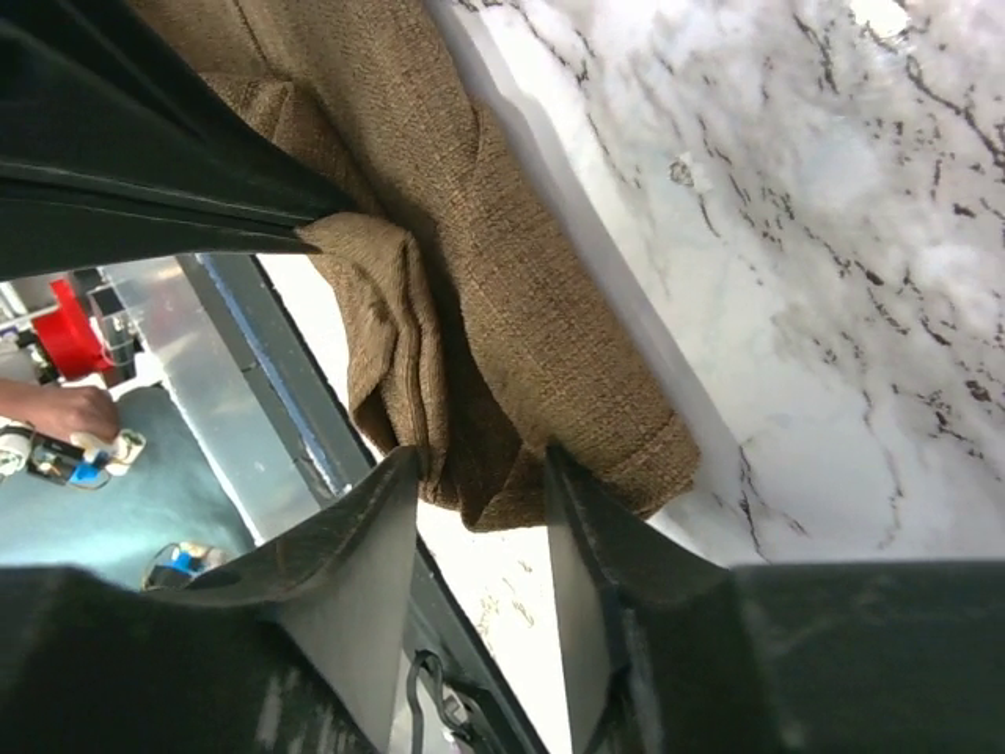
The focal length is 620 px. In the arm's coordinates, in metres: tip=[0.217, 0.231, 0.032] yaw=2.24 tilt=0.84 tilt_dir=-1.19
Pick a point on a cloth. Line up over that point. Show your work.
Cloth: at (490, 354)
Going straight down, the gripper lands at: (491, 455)
Error right in the picture ≈ 0.006 m
Error up in the picture ≈ 0.035 m
Picture right, in the arm's axes = (cos(yaw), sin(yaw)) = (cos(2.24), sin(2.24)) = (-0.620, 0.784)
Picture up, in the arm's axes = (-sin(yaw), cos(yaw)) = (-0.784, -0.620)
Move = error right × picture right + error up × picture up = 0.006 × (-0.620, 0.784) + 0.035 × (-0.784, -0.620) = (-0.031, -0.017) m
Target = tip + move = (0.217, 0.231) + (-0.031, -0.017) = (0.186, 0.214) m
Length of the move = √((-0.031)² + (-0.017)²) = 0.035 m
Already lined up (within 0.02 m)? 0.035 ≥ 0.02, so no
